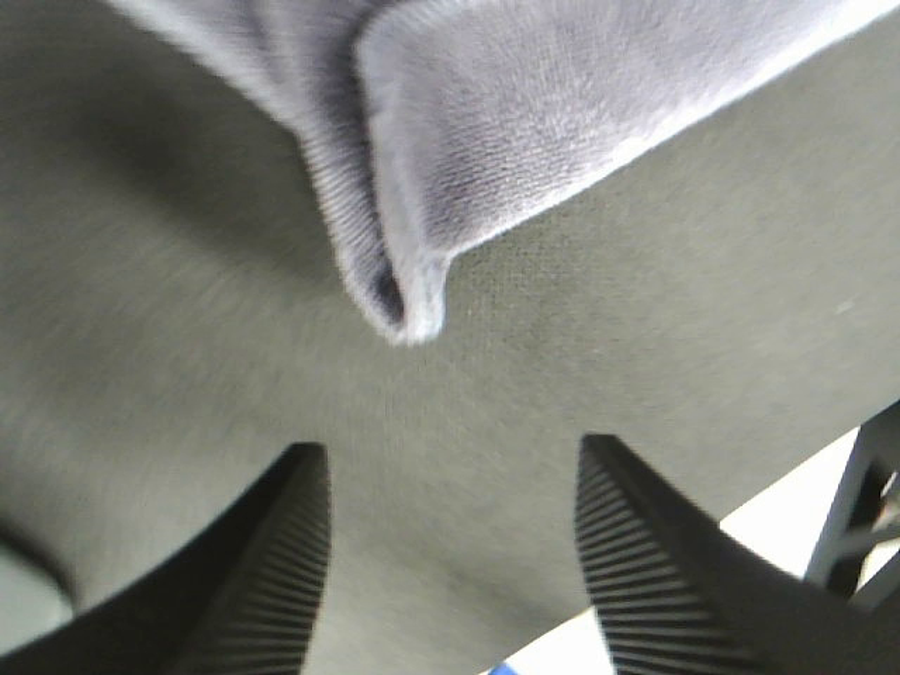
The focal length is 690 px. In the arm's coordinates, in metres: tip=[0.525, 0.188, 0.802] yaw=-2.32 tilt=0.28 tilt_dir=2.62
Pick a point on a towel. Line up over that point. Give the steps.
Towel: pixel (447, 120)
Where the gripper would land: (428, 279)
Error right in the image ~ 0.004 m
Error up in the image ~ 0.039 m
Image right, in the arm's axes = (cos(yaw), sin(yaw)) = (cos(-2.32), sin(-2.32)) = (-0.681, -0.732)
Image up, in the arm's axes = (-sin(yaw), cos(yaw)) = (0.732, -0.681)
Move = error right * image right + error up * image up = 0.004 * (-0.681, -0.732) + 0.039 * (0.732, -0.681) = (0.026, -0.029) m
Target = tip + move = (0.525, 0.188) + (0.026, -0.029) = (0.551, 0.159) m
Length of the move = sqrt(0.026**2 + (-0.029)**2) = 0.039 m
Already lined up (within 0.02 m)? 0.039 >= 0.02, so no
